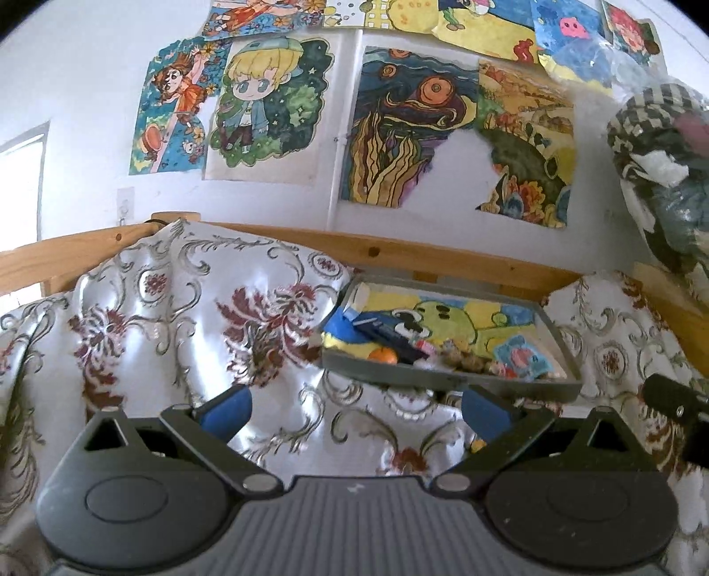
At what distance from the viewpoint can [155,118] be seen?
0.611m

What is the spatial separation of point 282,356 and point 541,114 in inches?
29.72

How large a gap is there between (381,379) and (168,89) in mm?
837

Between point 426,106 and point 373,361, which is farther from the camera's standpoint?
point 426,106

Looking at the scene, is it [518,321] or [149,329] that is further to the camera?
[518,321]

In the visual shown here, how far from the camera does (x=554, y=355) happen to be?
457 millimetres

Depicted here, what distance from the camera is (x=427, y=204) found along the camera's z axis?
662 mm

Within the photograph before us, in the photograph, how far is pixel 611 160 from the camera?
0.593 metres

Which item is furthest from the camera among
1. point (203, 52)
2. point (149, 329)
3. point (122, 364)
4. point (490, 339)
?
point (203, 52)

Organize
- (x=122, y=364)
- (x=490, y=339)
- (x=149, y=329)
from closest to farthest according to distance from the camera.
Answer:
1. (x=122, y=364)
2. (x=149, y=329)
3. (x=490, y=339)

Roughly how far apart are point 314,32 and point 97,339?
74.1cm

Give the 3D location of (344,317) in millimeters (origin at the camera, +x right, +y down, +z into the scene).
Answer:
(-20, 13, 503)

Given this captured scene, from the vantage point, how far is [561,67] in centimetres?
53.0

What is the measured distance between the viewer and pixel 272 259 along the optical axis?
48.7 cm

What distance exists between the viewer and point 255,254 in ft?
1.576

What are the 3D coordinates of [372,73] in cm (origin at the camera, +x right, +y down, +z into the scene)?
(3.2, -50.9, 58.0)

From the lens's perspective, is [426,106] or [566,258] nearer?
[426,106]

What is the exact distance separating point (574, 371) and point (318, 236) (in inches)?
19.76

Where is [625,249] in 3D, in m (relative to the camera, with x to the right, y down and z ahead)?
(0.713, -0.157, 0.653)

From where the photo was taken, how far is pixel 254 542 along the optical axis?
0.043 m

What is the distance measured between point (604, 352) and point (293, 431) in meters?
0.490

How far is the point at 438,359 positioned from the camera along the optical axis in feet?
1.329

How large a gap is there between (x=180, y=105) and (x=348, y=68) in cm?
41.4
